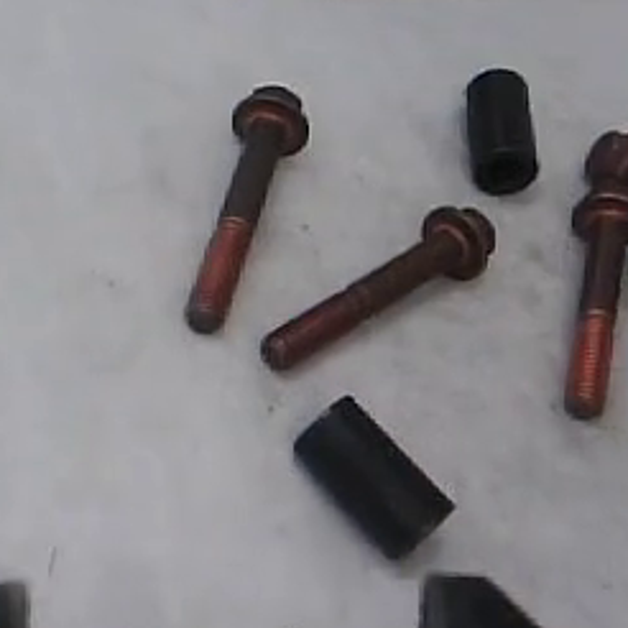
**What would a ruler say the lone sleeve is, lengthwise, in inches?**
1.3

**What's the actual width across the lone sleeve, in inches?**
0.7

